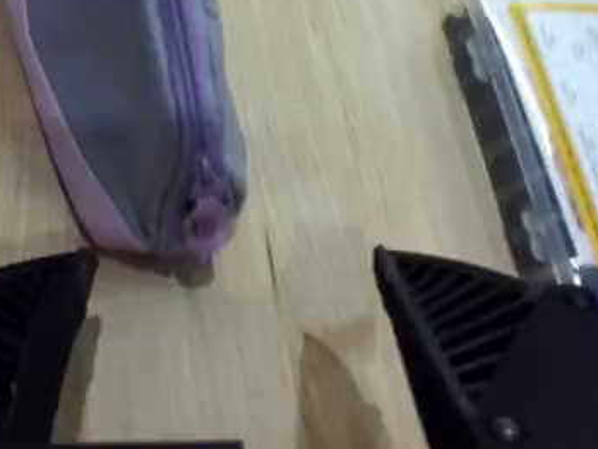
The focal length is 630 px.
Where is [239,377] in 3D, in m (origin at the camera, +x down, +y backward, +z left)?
(0.068, -0.278, 0.027)

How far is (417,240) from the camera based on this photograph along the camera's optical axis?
0.34 m

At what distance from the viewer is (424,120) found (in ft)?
1.20

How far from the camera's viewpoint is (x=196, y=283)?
0.29 m

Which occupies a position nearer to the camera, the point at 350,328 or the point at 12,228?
the point at 12,228

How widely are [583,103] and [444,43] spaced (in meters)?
0.09

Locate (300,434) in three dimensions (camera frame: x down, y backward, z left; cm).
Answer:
(9.2, -28.0, 0.0)

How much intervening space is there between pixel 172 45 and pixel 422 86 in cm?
19.7

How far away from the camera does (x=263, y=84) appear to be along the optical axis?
0.34m

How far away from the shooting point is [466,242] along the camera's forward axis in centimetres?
34.6

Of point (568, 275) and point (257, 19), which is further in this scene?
point (257, 19)

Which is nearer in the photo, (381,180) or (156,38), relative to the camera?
(156,38)

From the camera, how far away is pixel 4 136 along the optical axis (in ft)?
0.91

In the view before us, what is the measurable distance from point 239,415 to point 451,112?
0.699 feet

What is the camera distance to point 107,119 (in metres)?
0.24

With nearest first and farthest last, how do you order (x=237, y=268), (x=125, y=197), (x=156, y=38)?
(x=156, y=38) → (x=125, y=197) → (x=237, y=268)

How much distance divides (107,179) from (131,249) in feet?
0.11

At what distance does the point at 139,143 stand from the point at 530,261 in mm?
215

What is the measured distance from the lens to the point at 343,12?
1.224 ft

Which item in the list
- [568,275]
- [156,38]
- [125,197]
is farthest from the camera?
[568,275]

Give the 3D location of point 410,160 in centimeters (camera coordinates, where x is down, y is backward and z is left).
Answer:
(-3.6, -35.2, -6.0)

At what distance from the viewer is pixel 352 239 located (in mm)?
322

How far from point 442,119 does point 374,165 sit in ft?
0.19
